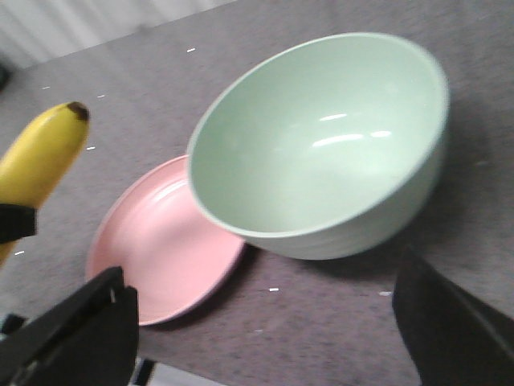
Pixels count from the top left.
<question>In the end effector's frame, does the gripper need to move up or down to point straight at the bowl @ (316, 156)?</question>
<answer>down</answer>
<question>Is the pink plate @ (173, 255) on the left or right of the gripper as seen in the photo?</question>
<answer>left</answer>
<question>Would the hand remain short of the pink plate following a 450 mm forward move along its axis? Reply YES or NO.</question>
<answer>NO</answer>
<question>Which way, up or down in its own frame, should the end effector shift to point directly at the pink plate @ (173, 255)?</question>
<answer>down</answer>
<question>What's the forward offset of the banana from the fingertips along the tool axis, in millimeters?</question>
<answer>170 mm</answer>
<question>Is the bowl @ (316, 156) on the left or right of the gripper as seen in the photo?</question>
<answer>right</answer>
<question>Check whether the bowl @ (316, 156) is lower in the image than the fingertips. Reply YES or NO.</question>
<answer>NO</answer>
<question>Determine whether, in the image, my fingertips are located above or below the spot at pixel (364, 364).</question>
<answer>above</answer>
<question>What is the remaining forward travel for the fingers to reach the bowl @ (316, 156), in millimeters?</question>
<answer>262 mm</answer>
